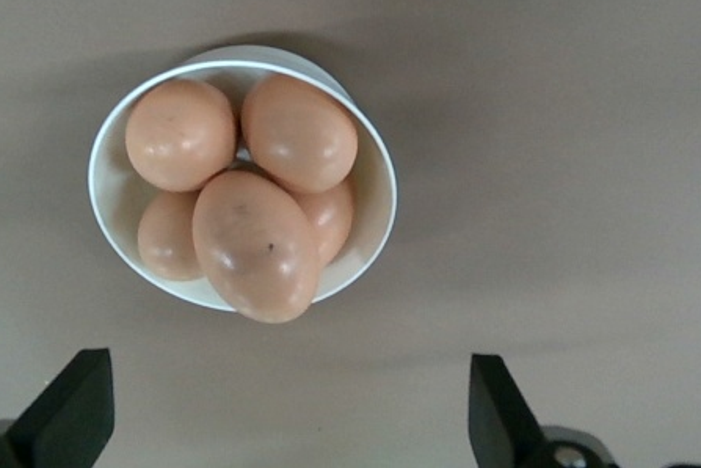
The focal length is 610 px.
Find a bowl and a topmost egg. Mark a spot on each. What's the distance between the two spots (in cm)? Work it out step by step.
Bowl: pixel (372, 175), depth ≈ 24.6 cm
Topmost egg: pixel (298, 134), depth ≈ 21.8 cm
Gap in the image plane ≈ 3.2 cm
Depth gap = 24.6 - 21.8 = 2.8 cm
Distance = sqrt(gap in the image plane^2 + depth gap^2) = sqrt(3.2^2 + 2.8^2) = 4.3 cm
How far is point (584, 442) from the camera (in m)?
0.108
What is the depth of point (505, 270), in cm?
31.8
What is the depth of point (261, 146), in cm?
22.3
